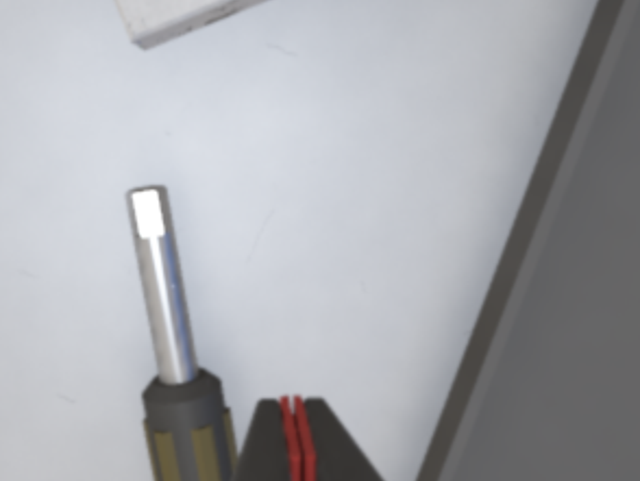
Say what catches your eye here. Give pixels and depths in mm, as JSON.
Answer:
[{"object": "screwdriver", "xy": [179, 399], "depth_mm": 185}]

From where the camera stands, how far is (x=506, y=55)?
20.2cm

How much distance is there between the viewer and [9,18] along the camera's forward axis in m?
0.183

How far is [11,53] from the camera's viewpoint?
0.185 metres

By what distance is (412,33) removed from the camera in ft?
0.648

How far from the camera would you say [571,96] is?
0.200 meters
